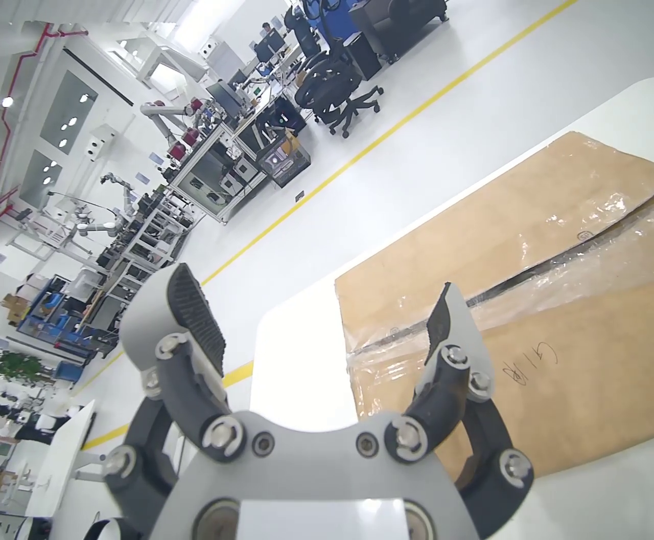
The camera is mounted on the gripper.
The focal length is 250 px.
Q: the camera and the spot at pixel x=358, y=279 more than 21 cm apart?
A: yes
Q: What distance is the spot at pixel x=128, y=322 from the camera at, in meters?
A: It's roughly 0.087 m from the lens.
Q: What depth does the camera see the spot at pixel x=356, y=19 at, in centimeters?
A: 251.6 cm, roughly.
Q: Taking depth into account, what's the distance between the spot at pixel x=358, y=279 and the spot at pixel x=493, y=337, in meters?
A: Straight line: 0.163 m.
